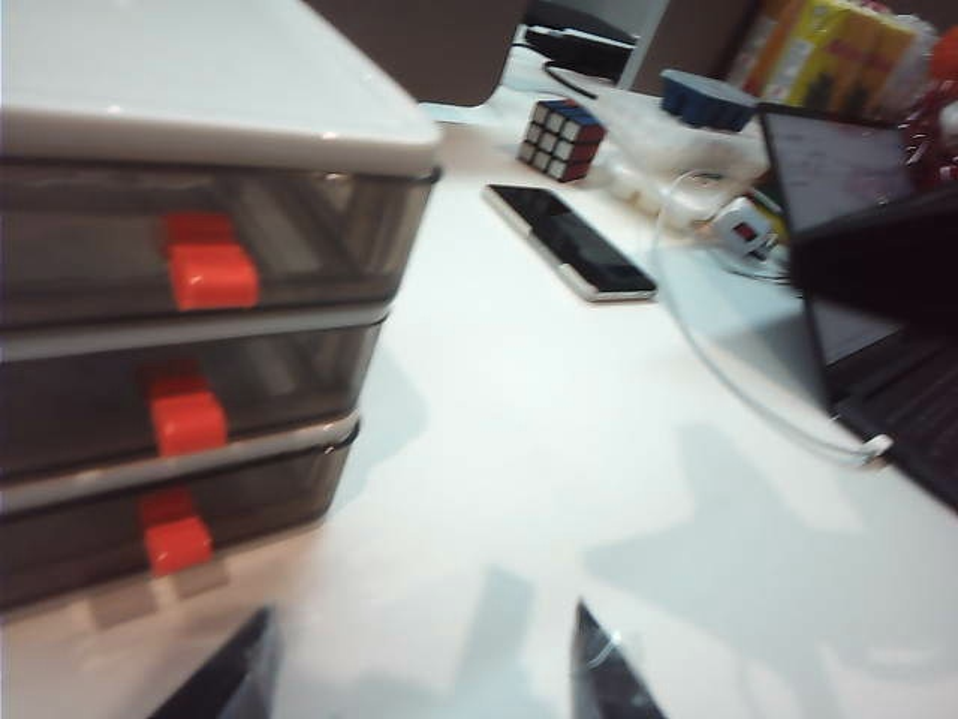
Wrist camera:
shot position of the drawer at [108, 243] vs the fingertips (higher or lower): higher
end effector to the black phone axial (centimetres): 42.6
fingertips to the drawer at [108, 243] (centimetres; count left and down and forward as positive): [+7.7, -2.8, +8.1]
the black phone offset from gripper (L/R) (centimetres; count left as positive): -8.3
